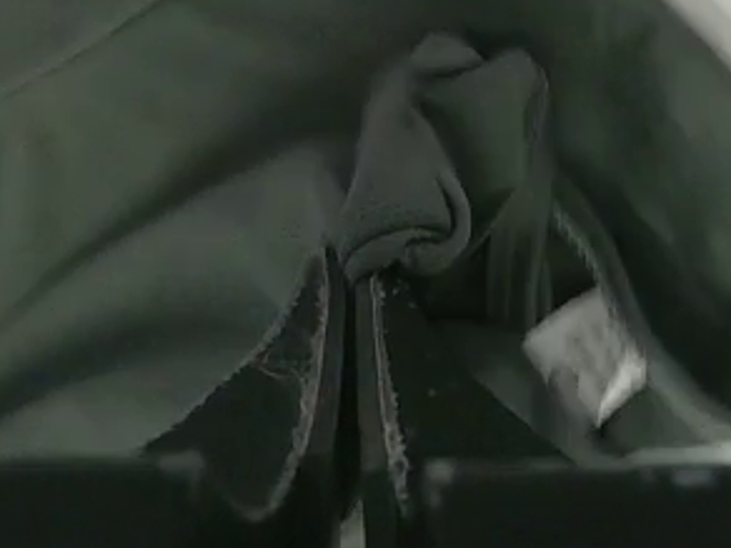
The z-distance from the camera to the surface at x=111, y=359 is 26.2 cm.
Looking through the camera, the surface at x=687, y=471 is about 3.5 cm away.
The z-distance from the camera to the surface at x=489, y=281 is 20.8 cm.
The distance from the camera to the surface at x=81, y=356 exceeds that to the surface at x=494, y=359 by 5.0 cm.
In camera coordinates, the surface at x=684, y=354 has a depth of 21.2 cm.
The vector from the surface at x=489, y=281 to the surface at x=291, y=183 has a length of 4.8 cm.
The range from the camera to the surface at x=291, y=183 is 21.5 cm.
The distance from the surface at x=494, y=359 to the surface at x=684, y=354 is 4.0 cm.
